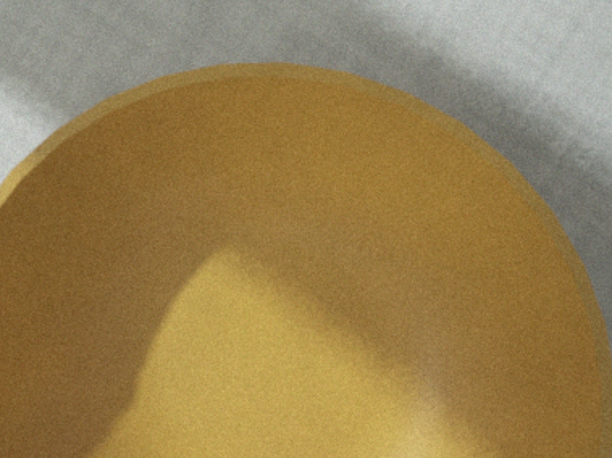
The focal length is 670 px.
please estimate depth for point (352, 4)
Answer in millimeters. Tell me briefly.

The range from the camera to point (352, 4) is 182 mm.

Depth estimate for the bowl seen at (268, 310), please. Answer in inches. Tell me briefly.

The camera is separated from the bowl seen at (268, 310) by 7.4 in.

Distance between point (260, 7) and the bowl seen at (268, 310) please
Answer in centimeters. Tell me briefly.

The bowl seen at (268, 310) lies at a distance from point (260, 7) of about 8.5 cm.

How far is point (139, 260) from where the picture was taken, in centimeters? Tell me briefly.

The camera is separated from point (139, 260) by 18.3 cm.

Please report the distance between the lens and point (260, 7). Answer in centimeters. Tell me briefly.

Point (260, 7) appears at a camera distance of 18.3 cm.

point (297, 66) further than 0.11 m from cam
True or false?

true

